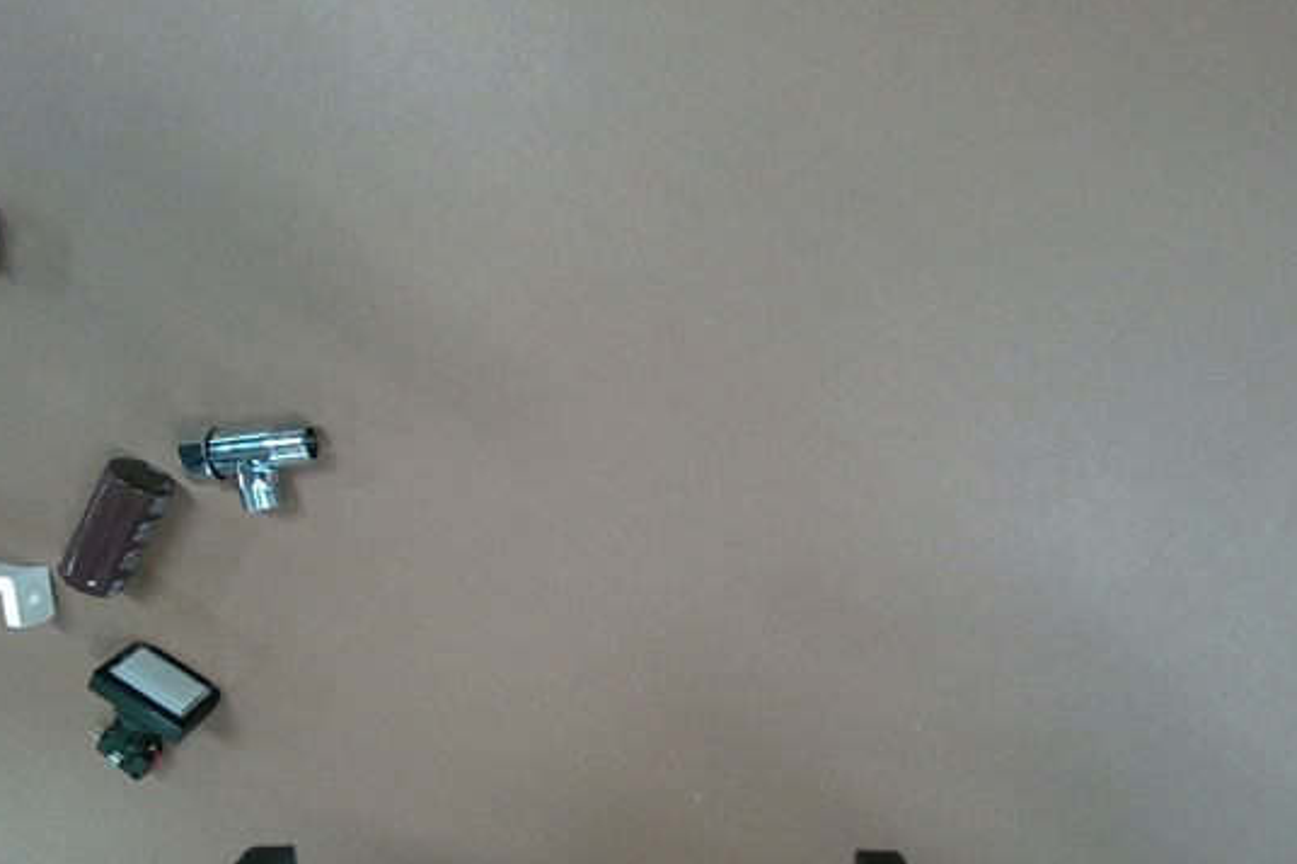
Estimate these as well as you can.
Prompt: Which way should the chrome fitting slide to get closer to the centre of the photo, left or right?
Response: right

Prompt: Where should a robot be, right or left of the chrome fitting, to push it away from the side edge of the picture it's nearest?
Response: left

